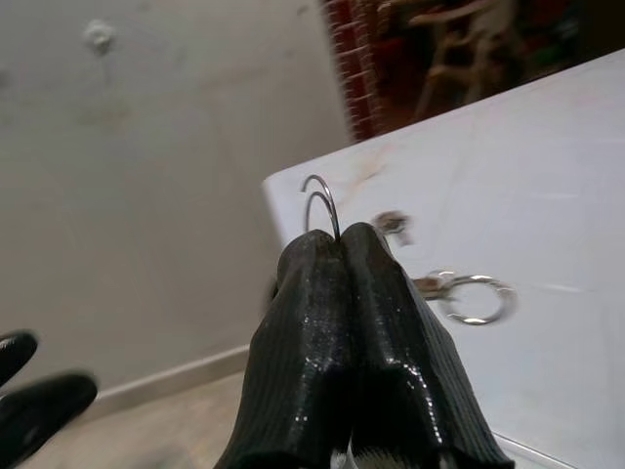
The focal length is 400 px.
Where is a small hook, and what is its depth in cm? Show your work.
Location: (99, 36)
Edges: (89, 47), (111, 25)
Span in the image = sqrt((111 - 89)**2 + (47 - 25)**2) = 31 px
True span ~ 6.6 cm
Depth = focal length * true span / span in the image = 400 * 6.6 / 31 = 85.2 cm
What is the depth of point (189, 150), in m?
0.916
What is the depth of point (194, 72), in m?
0.859
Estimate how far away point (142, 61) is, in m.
0.845
